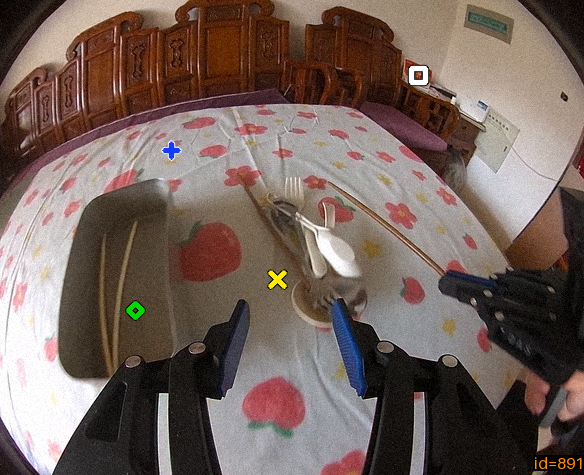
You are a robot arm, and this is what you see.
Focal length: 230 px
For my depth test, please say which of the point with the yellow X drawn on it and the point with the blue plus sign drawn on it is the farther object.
the point with the blue plus sign drawn on it

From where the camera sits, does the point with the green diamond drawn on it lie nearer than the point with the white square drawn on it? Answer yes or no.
yes

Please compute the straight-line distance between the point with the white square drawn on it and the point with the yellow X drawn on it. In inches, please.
71.0 inches

